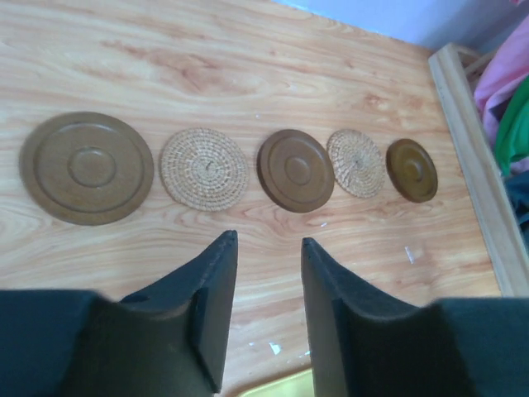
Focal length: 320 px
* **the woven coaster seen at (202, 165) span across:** 3.8 in.
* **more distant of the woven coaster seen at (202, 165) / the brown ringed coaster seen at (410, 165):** The brown ringed coaster.
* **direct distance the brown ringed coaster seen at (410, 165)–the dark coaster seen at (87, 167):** 18.1 in.
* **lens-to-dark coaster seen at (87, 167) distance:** 11.7 in.
